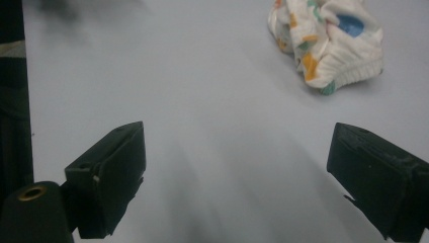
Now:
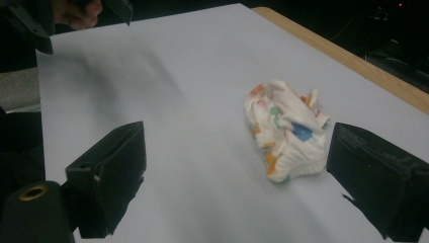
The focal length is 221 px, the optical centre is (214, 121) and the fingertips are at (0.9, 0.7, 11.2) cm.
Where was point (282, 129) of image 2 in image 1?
[324, 23]
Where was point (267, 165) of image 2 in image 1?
[305, 71]
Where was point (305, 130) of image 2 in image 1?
[354, 24]
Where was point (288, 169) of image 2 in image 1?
[334, 73]
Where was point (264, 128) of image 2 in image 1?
[302, 18]
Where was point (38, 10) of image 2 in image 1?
out of view
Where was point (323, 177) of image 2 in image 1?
[377, 85]
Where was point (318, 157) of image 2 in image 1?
[373, 55]
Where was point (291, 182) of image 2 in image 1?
[336, 93]
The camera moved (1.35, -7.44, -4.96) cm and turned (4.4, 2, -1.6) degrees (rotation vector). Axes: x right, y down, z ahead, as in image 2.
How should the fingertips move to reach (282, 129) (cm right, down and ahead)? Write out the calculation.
Same point in image 1: (324, 23)
Lens distortion: small
Without the rotation = (324, 23) rotated by (-4.4, -2, 1.6) degrees = (314, 47)
Disparity in y = 47 − 129 = -82 px
Pixels from centre = 47 − 121 = -74 px
Depth = (focal length × move down − pixels from centre × move ahead) ÷ disparity = (221 × (-7.44) − (-74) × (-4.96)) ÷ (-82) = (-1644.24 − 367.04) ÷ (-82) = -2011.28 ÷ (-82) = 24.5 cm
Right of the camera = (x − centre x) × depth ÷ focal length = (282 − 214) × 24.5 ÷ 221 = 7.5 cm
Down from the camera = (y − centre y) × depth ÷ focal length = (129 − 121) × 24.5 ÷ 221 = 0.9 cm
Offset = (right, down, depth) − fingertips = (7.5, 0.9, 24.5) − (0.9, 0.7, 11.2) = (6.6, 0.2, 13.3) cm
Between the fingers? no
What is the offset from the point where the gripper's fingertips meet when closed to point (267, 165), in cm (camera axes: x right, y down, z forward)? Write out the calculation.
Same point in image 1: (305, 71)
Lens distortion: small
Without the rotation = (305, 71) rotated by (-4.4, -2, 1.6) degrees = (296, 91)
Disparity in y = 91 − 165 = -74 px
Pixels from centre = 91 − 121 = -30 px
Depth = (focal length × move down − pixels from centre × move ahead) ÷ disparity = (221 × (-7.44) − (-30) × (-4.96)) ÷ (-74) = (-1644.24 − 148.8) ÷ (-74) = -1793.04 ÷ (-74) = 24.2 cm
Right of the camera = (x − centre x) × depth ÷ focal length = (267 − 214) × 24.2 ÷ 221 = 5.8 cm
Down from the camera = (y − centre y) × depth ÷ focal length = (165 − 121) × 24.2 ÷ 221 = 4.8 cm
Offset = (right, down, depth) − fingertips = (5.8, 4.8, 24.2) − (0.9, 0.7, 11.2) = (4.9, 4.1, 13.0) cm
Between the fingers? no
